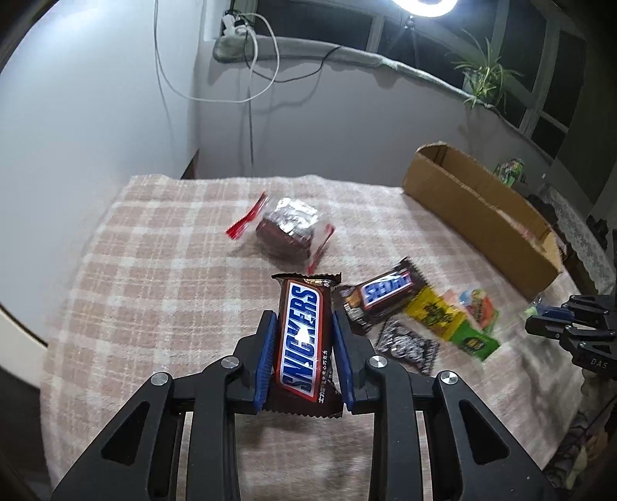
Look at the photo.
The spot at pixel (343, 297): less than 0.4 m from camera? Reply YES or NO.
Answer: YES
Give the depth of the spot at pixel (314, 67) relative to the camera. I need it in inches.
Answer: 17.8 in
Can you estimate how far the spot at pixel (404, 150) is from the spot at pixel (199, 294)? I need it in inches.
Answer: 28.5 in
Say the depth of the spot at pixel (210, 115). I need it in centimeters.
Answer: 51.5 cm
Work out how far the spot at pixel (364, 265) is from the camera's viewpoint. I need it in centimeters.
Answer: 19.9 cm
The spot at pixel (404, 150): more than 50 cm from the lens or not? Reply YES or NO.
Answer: YES
